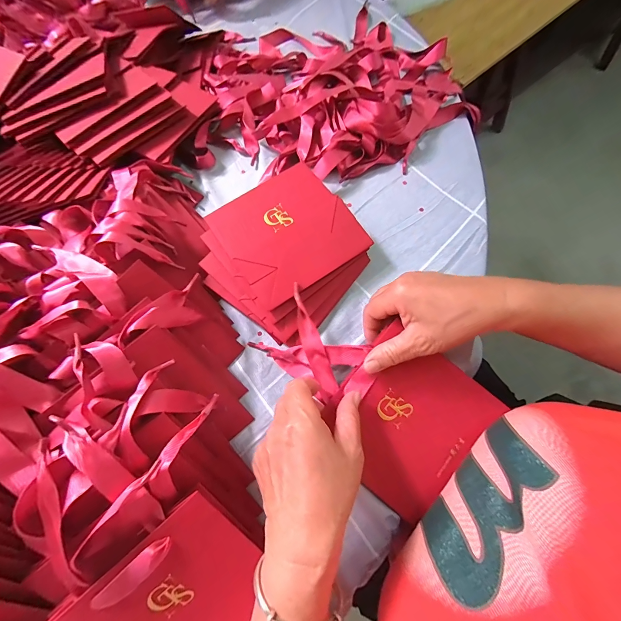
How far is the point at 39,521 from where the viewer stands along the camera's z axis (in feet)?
0.720

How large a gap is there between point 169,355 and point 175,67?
50.2cm

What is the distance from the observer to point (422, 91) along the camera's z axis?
43.6 centimetres

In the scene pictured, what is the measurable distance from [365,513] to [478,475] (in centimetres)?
10.6

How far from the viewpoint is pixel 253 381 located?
13.00 inches

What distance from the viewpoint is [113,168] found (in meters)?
0.389

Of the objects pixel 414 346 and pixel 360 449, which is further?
pixel 414 346

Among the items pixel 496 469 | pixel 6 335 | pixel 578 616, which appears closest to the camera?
pixel 578 616

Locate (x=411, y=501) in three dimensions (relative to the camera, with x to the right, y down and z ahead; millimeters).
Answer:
(91, 171, 273)

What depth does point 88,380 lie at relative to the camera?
24.4 centimetres

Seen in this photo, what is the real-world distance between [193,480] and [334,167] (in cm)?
38.5

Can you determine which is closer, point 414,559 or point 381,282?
point 414,559

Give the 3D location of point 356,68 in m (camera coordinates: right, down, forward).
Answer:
(0.069, -0.361, 0.454)

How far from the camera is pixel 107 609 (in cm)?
22.0

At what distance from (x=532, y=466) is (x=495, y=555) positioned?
0.062 meters

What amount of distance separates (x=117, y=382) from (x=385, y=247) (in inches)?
12.13

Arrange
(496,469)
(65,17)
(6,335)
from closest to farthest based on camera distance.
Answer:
1. (496,469)
2. (6,335)
3. (65,17)

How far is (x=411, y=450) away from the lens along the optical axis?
0.283 meters

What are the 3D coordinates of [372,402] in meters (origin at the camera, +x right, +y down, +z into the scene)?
(0.058, 0.086, 0.286)

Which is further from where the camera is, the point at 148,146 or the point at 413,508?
the point at 148,146

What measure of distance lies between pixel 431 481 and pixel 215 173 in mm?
462

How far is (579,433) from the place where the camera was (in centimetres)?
21.0

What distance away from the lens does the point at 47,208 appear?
1.107ft
